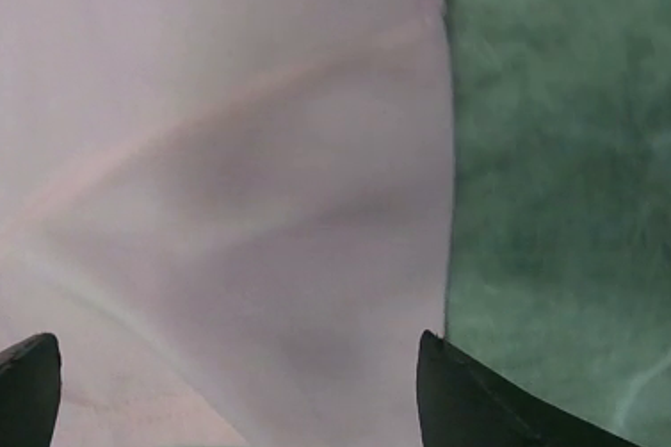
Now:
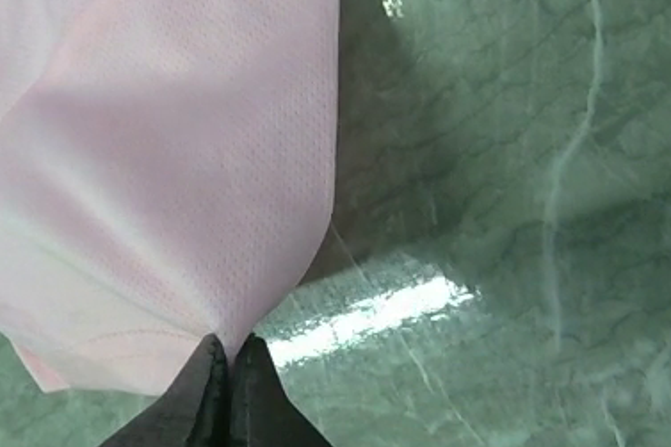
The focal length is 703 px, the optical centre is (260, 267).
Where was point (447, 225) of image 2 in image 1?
hidden
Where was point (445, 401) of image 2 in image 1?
out of view
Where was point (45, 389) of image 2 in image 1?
out of view
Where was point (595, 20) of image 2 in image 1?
out of view
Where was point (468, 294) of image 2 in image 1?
out of view
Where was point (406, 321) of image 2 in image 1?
out of view
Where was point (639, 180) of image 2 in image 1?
out of view
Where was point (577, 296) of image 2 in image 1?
out of view
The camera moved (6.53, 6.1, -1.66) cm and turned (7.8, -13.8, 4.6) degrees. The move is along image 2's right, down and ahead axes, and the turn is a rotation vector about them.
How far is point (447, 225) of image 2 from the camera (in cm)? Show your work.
Same point in image 1: hidden, so can't triangulate
Depth by eye ~ 16.8 cm
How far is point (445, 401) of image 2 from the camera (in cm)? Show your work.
Same point in image 1: out of view, so can't triangulate
Depth by eye ~ 18.4 cm
